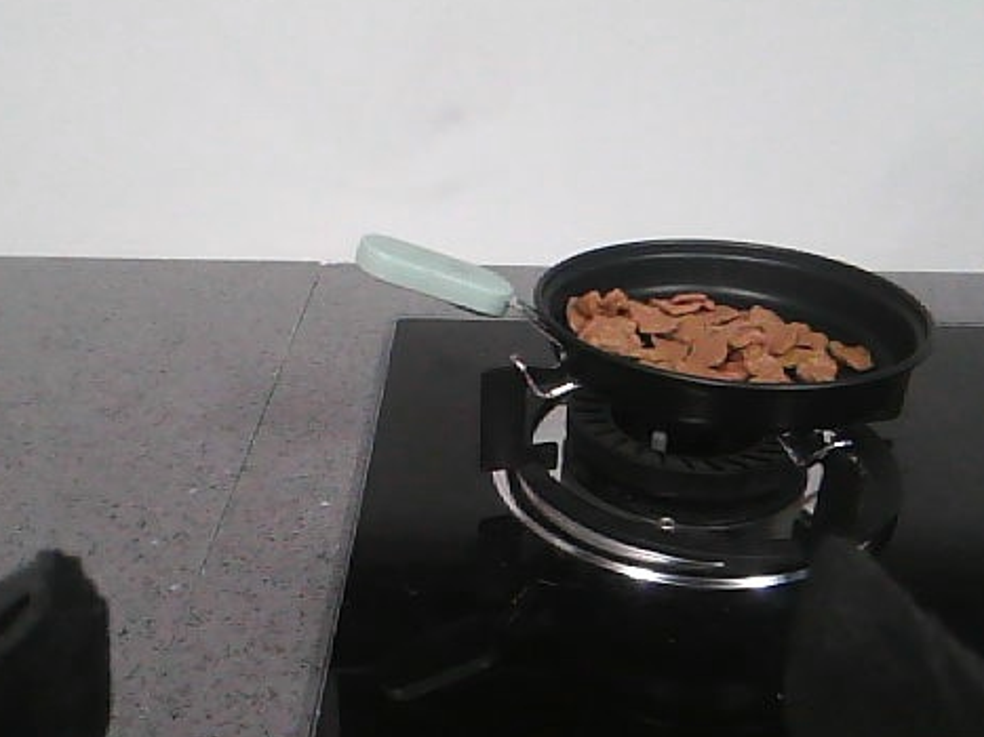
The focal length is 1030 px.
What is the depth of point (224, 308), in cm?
65.2
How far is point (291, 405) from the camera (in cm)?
54.6
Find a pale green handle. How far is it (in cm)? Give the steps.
Pixel: (407, 266)
Edges: (357, 248), (511, 300)
Span in pixels = √((511 − 357)² + (300 − 248)²) = 163 px
Physical span ≈ 6.4 cm
Distance from the camera = focal length × physical span / span in pixels = 1030 × 6.4 / 163 = 40.4 cm
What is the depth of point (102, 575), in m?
0.42
